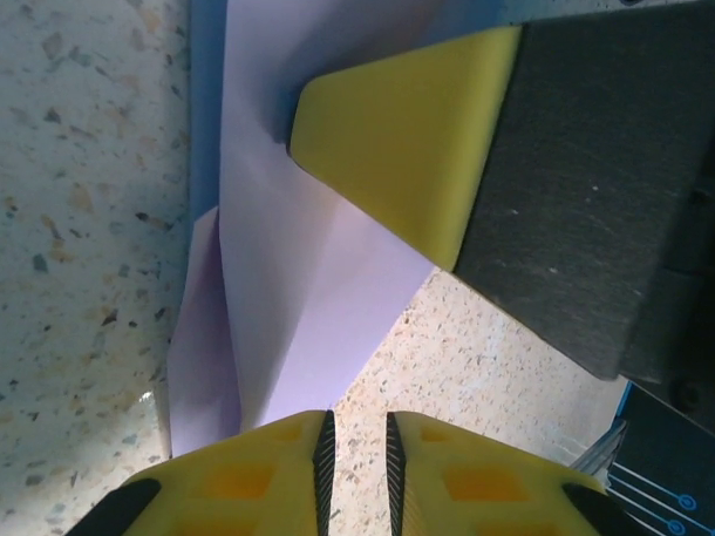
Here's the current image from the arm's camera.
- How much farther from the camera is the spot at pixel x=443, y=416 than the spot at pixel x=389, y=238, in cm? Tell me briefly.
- Something like 6.5 cm.
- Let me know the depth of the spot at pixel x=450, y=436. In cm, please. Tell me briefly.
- Looks like 7.7 cm.
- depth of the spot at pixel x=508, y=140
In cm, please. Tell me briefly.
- Roughly 6.4 cm from the viewpoint.
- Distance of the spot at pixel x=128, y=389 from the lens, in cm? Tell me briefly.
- Looks like 8.9 cm.
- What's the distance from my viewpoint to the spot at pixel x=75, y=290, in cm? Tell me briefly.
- About 7.7 cm from the camera.
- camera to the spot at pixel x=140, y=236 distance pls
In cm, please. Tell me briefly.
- Around 8.2 cm.
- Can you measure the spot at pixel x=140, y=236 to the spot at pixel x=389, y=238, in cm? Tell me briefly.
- 7.0 cm
